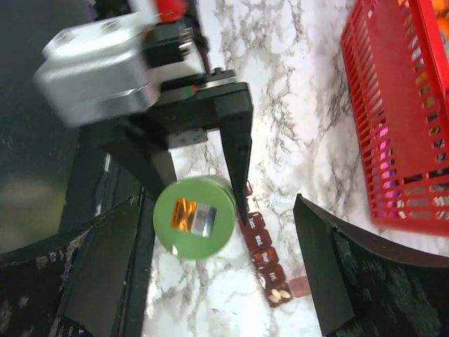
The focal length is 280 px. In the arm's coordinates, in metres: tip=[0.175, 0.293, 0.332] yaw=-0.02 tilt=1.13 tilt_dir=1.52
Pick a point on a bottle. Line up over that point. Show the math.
Bottle: pixel (194, 217)
Going straight down, the gripper lands at: (214, 209)
Error right in the picture: about -0.012 m
Error up in the picture: about -0.004 m
Picture right, in the arm's axes = (cos(yaw), sin(yaw)) = (cos(-0.02), sin(-0.02)) = (1.000, -0.020)
Picture up, in the arm's axes = (-sin(yaw), cos(yaw)) = (0.020, 1.000)
Move = error right * picture right + error up * picture up = -0.012 * (1.000, -0.020) + (-0.004) * (0.020, 1.000) = (-0.012, -0.004) m
New position = tip + move = (0.175, 0.293) + (-0.012, -0.004) = (0.163, 0.289) m
Distance to move = sqrt((-0.012)^2 + (-0.004)^2) = 0.013 m
Lined up to begin with (within 0.02 m)? 0.013 < 0.02, so yes
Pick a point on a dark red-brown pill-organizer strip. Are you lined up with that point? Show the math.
Dark red-brown pill-organizer strip: pixel (263, 247)
Going straight down, the gripper lands at: (214, 209)
Error right in the picture: about 0.082 m
Error up in the picture: about -0.026 m
Picture right, in the arm's axes = (cos(yaw), sin(yaw)) = (cos(-0.02), sin(-0.02)) = (1.000, -0.020)
Picture up, in the arm's axes = (-sin(yaw), cos(yaw)) = (0.020, 1.000)
Move = error right * picture right + error up * picture up = 0.082 * (1.000, -0.020) + (-0.026) * (0.020, 1.000) = (0.081, -0.028) m
New position = tip + move = (0.175, 0.293) + (0.081, -0.028) = (0.256, 0.265) m
Distance to move = sqrt(0.081^2 + (-0.028)^2) = 0.086 m
Lined up (within 0.02 m)? 0.086 >= 0.02, so no
